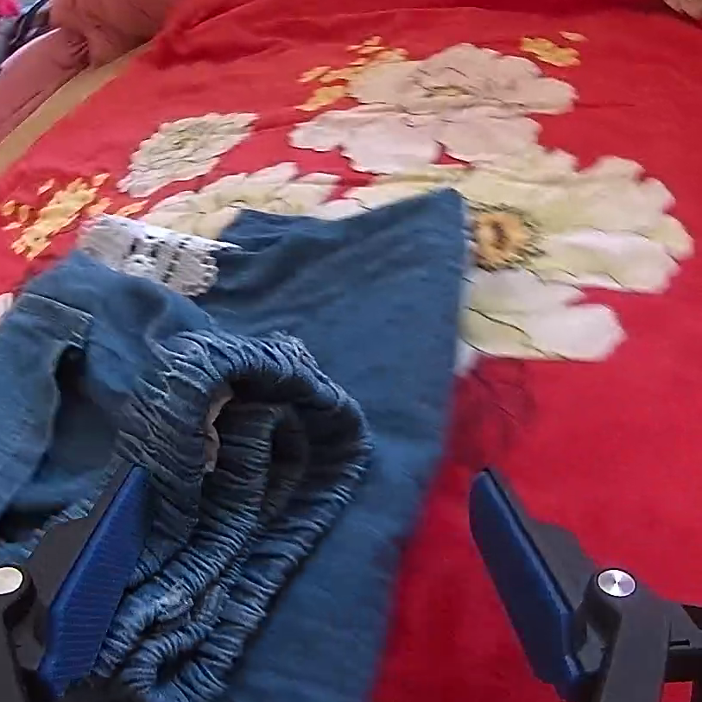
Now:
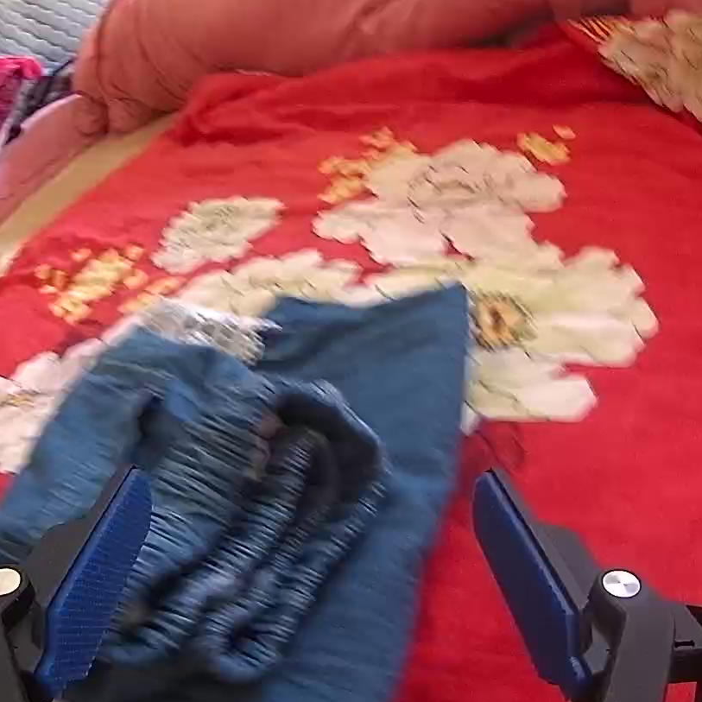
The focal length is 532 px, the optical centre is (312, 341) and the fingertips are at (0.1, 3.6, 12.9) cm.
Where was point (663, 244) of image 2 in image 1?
[693, 158]
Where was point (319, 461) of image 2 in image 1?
[283, 437]
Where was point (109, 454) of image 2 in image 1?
[33, 422]
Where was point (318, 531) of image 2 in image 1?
[277, 525]
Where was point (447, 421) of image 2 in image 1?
[437, 364]
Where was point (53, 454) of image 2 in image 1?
out of view
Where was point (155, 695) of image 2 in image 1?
out of view
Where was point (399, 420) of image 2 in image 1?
[378, 365]
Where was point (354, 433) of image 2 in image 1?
[326, 405]
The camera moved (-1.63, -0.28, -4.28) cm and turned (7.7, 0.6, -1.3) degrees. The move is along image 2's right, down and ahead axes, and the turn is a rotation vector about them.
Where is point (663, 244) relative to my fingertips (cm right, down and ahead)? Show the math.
In image 1: (693, 158)
Lens distortion: too large to triangulate
Estimated depth: about 25.3 cm
Right of the camera: about 20.2 cm
Down from the camera: about -5.5 cm
From the fingertips = (right, down, depth) - fingertips = (20.2, -5.5, 25.3) - (0.1, 3.6, 12.9) = (20.1, -9.1, 12.4) cm
Between the fingers? no
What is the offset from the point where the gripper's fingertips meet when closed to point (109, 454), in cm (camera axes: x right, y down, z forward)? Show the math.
In image 1: (33, 422)
Lens distortion: too large to triangulate
Estimated depth: about 18.8 cm
Right of the camera: about -7.7 cm
Down from the camera: about 4.3 cm
From the fingertips = (right, down, depth) - fingertips = (-7.7, 4.3, 18.8) - (0.1, 3.6, 12.9) = (-7.8, 0.7, 5.9) cm
Between the fingers? no
